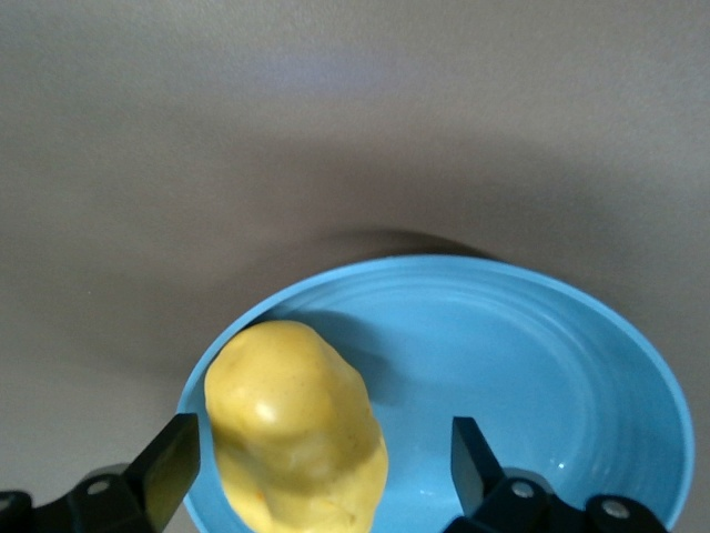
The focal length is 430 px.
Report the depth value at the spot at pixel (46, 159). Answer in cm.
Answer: The spot at pixel (46, 159) sits about 15.2 centimeters away.
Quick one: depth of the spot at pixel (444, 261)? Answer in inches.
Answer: The spot at pixel (444, 261) sits about 5.1 inches away.
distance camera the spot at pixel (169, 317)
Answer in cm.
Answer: Its depth is about 17.4 centimeters.
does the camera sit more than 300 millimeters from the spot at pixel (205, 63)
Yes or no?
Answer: No
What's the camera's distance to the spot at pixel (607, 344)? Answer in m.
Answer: Estimated at 0.149 meters.
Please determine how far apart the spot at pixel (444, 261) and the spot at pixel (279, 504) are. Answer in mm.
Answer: Close to 92 millimeters.
